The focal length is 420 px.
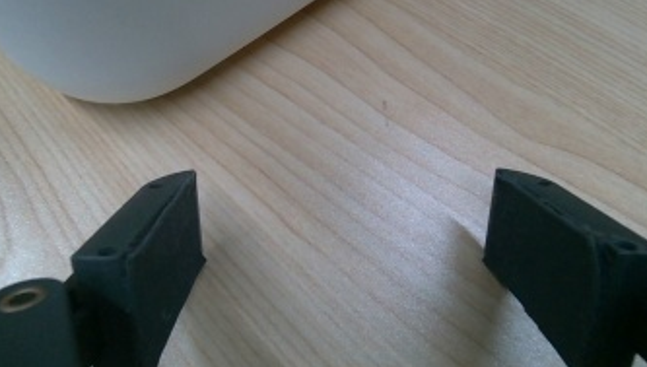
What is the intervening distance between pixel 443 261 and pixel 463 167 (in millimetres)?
29

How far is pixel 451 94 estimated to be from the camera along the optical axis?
0.133 m

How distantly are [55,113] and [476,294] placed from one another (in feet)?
0.417

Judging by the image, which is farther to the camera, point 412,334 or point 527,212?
point 412,334

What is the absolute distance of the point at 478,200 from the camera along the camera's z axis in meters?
0.116

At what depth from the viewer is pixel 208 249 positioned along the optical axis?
0.106 metres

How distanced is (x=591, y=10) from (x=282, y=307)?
15.1cm

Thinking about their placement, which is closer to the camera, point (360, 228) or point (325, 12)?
point (360, 228)

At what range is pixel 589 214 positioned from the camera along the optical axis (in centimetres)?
7.0

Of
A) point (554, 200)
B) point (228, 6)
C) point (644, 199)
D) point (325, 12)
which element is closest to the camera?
point (554, 200)

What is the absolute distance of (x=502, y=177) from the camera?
86 millimetres

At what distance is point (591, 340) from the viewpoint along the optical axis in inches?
2.57

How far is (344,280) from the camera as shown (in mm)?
104

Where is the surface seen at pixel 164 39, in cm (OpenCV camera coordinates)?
(-3.8, -3.4, 9.8)

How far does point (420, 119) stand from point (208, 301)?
0.078m

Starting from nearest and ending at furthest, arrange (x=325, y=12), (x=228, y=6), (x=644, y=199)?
(x=228, y=6), (x=644, y=199), (x=325, y=12)

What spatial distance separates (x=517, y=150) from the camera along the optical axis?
124 mm

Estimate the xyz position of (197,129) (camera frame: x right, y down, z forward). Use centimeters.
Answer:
(-3.7, -1.6, 12.2)

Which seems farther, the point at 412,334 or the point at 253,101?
the point at 253,101

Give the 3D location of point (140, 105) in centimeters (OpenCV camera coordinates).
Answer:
(-5.5, -2.3, 12.5)

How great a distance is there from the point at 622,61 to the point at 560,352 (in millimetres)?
117

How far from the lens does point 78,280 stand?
0.193 feet

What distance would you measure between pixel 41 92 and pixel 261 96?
0.220 ft
